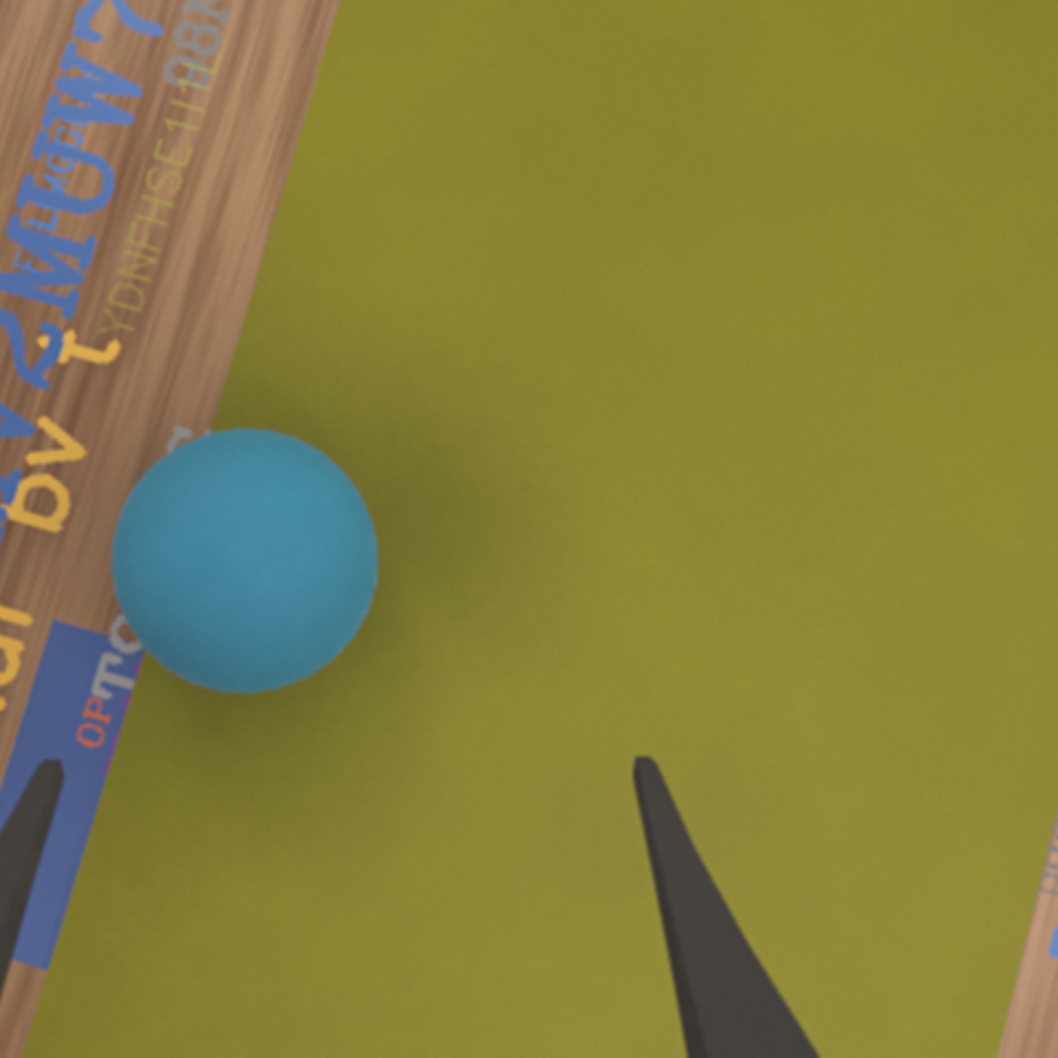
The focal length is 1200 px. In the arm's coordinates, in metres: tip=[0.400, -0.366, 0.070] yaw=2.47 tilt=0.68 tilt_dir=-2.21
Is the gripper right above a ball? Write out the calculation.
Ball: at (245, 560)
Where the gripper would land if lowered vertically: (389, 702)
Gap right in the image ≈ -0.026 m
Gap up in the image ≈ 0.031 m
Image right, in the arm's axes = (cos(yaw), sin(yaw)) = (cos(2.47), sin(2.47)) = (-0.783, 0.622)
Image up, in the arm's axes = (-sin(yaw), cos(yaw)) = (-0.622, -0.783)
Move = gap right × image right + gap up × image up = -0.026 × (-0.783, 0.622) + 0.031 × (-0.622, -0.783) = (0.001, -0.040) m
Goal = tip + move = (0.400, -0.366) + (0.001, -0.040) = (0.401, -0.406) m
Distance to move = √(0.001² + (-0.040)²) = 0.040 m
Lined up (within 0.02 m)? 0.040 ≥ 0.02, so no
